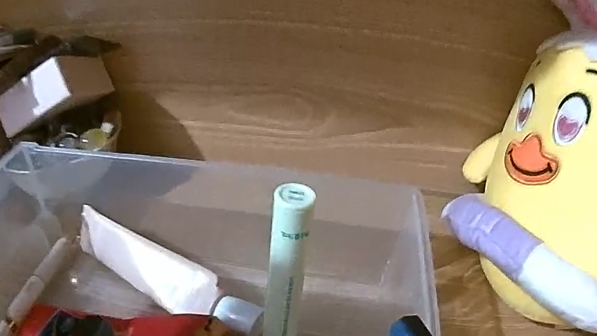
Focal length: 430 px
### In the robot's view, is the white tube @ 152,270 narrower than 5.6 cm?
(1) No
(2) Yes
(2) Yes

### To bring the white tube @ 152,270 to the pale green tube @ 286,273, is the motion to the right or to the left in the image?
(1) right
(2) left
(1) right

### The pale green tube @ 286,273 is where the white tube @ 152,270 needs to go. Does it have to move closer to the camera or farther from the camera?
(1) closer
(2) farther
(1) closer

